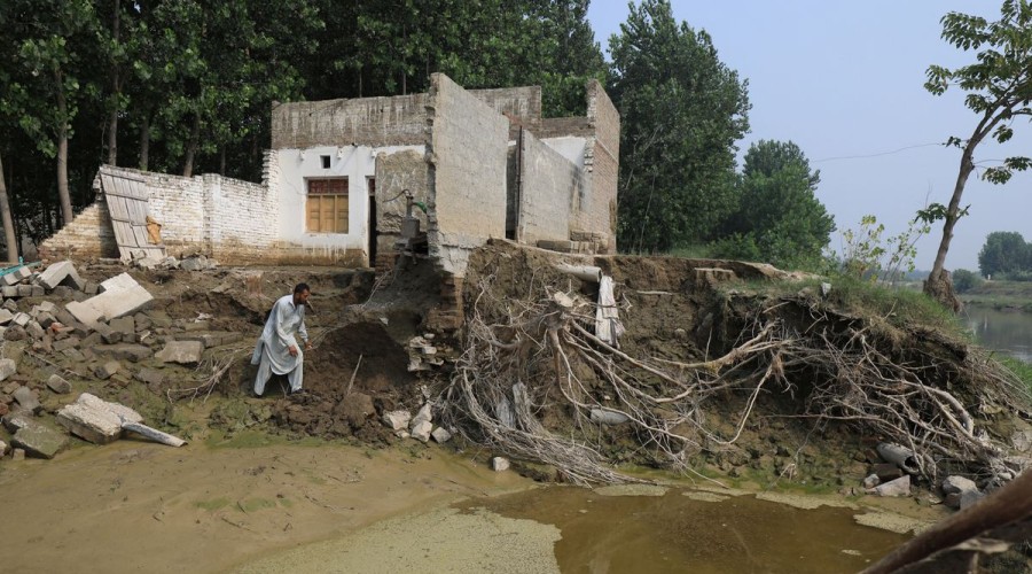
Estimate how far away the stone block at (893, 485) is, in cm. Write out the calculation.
Edges: (872, 489), (910, 485)
Real size ≈ 33.4 cm
Size in the image = √((910 − 872)² + (489 − 485)²) = 38 px
Focal length ≈ 590 px
Distance from the camera = focal length × real size / size in the image = 590 × 33.4 / 38 = 518.6 cm
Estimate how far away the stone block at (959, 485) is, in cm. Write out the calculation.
Edges: (941, 487), (977, 487)
Real size ≈ 30.5 cm
Size in the image = 977 − 941 = 36 px
Distance from the camera = focal length × real size / size in the image = 590 × 30.5 / 36 = 499.9 cm
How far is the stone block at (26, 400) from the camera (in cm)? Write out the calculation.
Edges: (19, 386), (35, 412)
Real size ≈ 30.2 cm
Size in the image = √((35 − 19)² + (412 − 386)²) = 31 px
Distance from the camera = focal length × real size / size in the image = 590 × 30.2 / 31 = 574.8 cm
